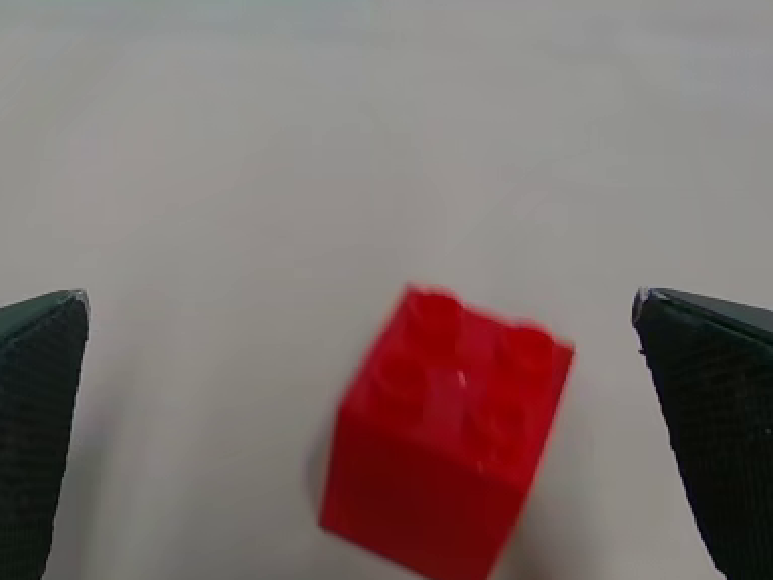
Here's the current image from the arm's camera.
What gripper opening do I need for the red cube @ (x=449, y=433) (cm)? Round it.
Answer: It measures about 3 cm.
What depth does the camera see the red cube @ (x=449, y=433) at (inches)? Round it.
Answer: The red cube @ (x=449, y=433) sits about 5 in away.
